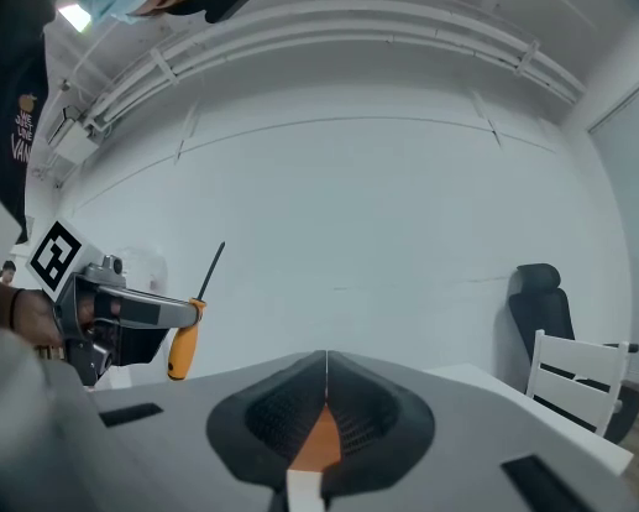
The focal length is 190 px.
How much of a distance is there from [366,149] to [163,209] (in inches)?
59.66

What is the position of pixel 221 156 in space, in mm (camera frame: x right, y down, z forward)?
(-713, -711, 1185)

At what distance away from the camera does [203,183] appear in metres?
1.164

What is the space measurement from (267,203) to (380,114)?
3.151ft

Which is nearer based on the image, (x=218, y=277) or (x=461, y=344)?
(x=461, y=344)

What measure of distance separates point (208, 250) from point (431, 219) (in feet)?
4.202

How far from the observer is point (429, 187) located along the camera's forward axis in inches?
35.30

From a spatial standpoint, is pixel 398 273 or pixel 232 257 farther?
pixel 232 257

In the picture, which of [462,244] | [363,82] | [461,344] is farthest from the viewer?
[363,82]

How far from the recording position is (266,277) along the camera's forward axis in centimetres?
95.5

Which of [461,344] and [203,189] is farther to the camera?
[203,189]

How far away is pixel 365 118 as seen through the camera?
1054mm

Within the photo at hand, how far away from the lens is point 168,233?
3.757 feet

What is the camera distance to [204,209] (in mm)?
1114

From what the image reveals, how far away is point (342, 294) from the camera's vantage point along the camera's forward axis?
0.873 m

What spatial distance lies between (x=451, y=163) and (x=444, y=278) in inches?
27.74

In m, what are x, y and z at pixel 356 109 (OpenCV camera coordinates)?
(0.241, -1.018, 1.080)

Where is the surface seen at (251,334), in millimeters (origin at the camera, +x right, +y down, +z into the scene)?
(-358, 407, 913)

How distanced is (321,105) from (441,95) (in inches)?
37.83

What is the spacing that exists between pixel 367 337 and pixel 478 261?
70.3 centimetres

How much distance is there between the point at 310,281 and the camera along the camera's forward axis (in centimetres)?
91.2

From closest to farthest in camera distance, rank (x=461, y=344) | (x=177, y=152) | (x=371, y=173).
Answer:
1. (x=461, y=344)
2. (x=371, y=173)
3. (x=177, y=152)

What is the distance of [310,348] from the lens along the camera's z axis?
85.1 centimetres
